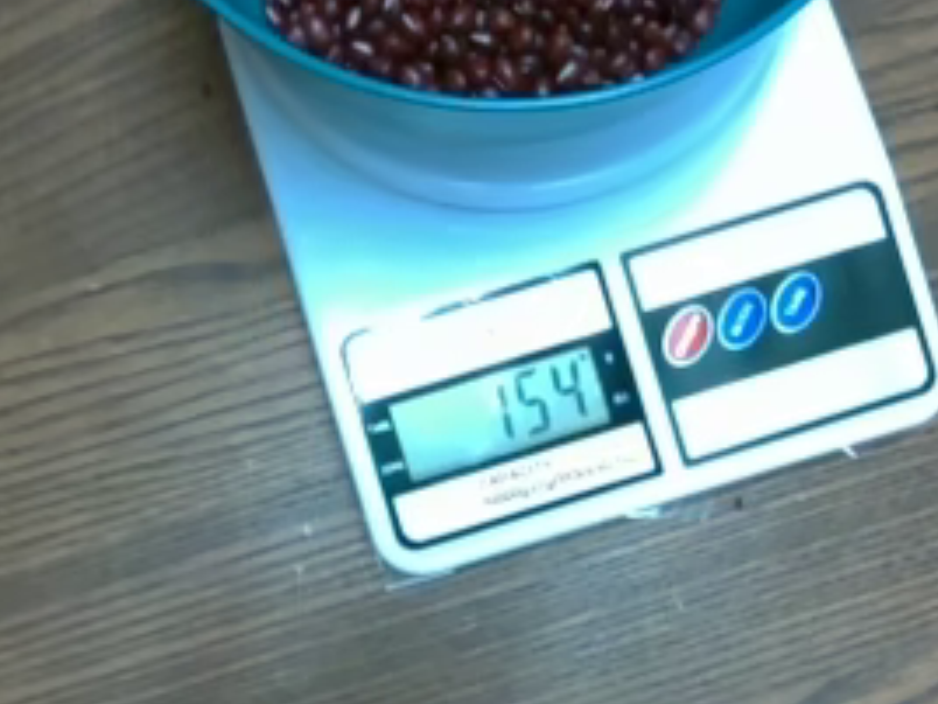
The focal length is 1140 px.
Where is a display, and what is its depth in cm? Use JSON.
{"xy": [526, 404], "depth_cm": 28.4}
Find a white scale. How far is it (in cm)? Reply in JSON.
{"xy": [610, 348], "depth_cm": 28.3}
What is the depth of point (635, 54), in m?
0.258
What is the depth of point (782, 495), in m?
0.296
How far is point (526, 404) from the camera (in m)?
0.284
